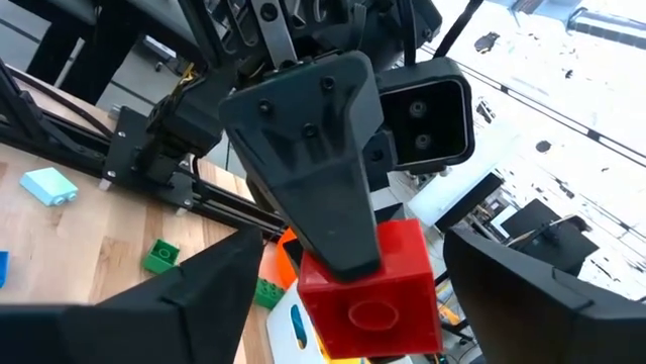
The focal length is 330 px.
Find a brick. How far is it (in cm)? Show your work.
Position in the image: (379, 288)
Endpoints: (301, 302), (435, 283)
Apparent span = sqrt((435 - 301)^2 + (302 - 283)^2) = 135 px
Physical span ≈ 3.3 cm
Distance from the camera = focal length * physical span / apparent span = 330 * 3.3 / 135 = 8.1 cm
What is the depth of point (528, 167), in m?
4.650
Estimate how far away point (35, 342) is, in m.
0.036
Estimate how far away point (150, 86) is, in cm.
287.9
